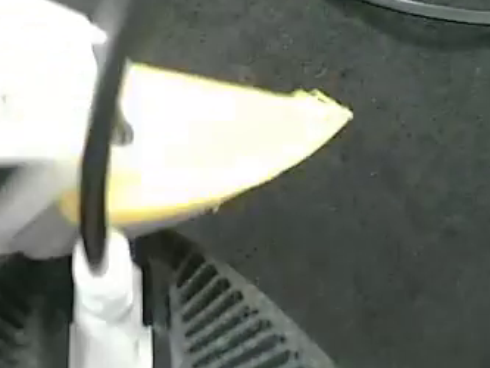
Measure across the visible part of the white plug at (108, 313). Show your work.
Physical size: about 1.2 cm
Endpoints: (72, 313), (143, 313)
Apparent size = 143 - 72 = 71 px
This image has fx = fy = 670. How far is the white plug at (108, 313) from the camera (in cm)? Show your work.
Distance = focal length * physical size / apparent size = 670 * 1.2 / 71 = 11.3 cm
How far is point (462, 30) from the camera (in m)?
0.254
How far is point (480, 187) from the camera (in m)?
0.243
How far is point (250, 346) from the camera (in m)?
0.097
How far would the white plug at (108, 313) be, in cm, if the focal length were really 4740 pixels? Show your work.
Distance = focal length * physical size / apparent size = 4740 * 1.2 / 71 = 80.1 cm
